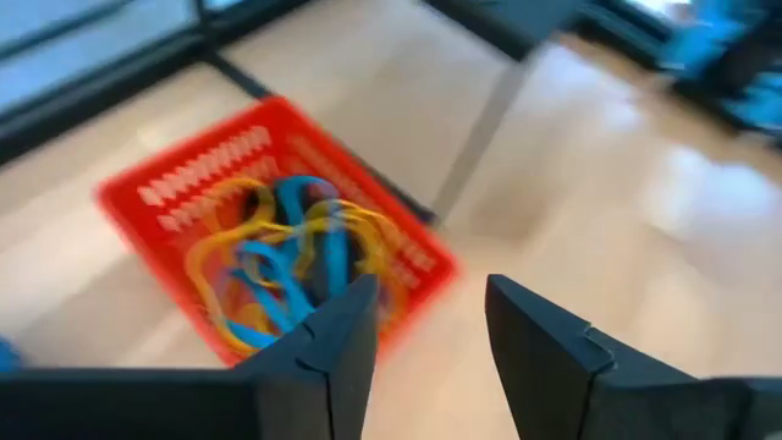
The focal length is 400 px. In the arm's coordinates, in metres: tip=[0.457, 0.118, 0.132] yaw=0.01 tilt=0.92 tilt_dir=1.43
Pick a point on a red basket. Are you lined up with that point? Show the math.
Red basket: pixel (266, 146)
Spot straight below the gripper: (366, 383)
Error right in the image ≈ -0.073 m
Error up in the image ≈ 0.132 m
Image right, in the arm's axes = (cos(yaw), sin(yaw)) = (cos(0.01), sin(0.01)) = (1.000, 0.010)
Image up, in the arm's axes = (-sin(yaw), cos(yaw)) = (-0.010, 1.000)
Move = error right · image right + error up · image up = -0.073 · (1.000, 0.010) + 0.132 · (-0.010, 1.000) = (-0.074, 0.131) m
New position = tip + move = (0.457, 0.118) + (-0.074, 0.131) = (0.383, 0.249) m
Distance to move = √((-0.074)² + 0.131²) = 0.150 m
Lined up (within 0.02 m)? 0.150 ≥ 0.02, so no
